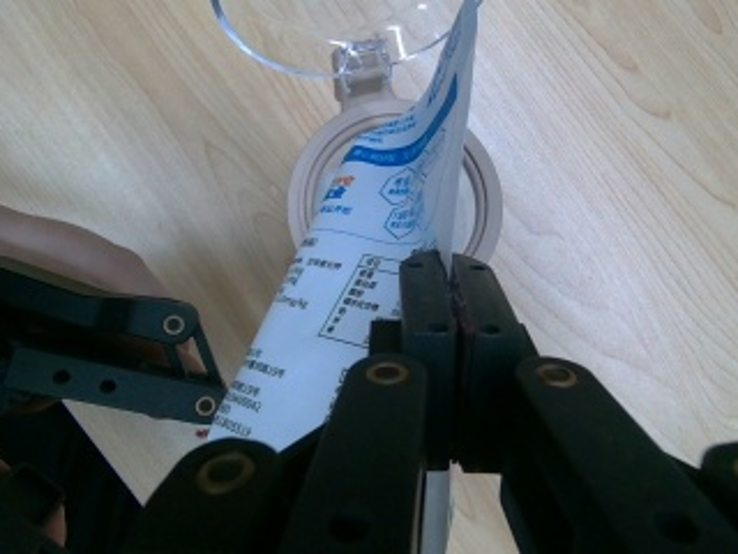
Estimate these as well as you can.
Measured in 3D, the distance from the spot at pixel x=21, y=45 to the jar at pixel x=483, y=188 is 10.1 inches.
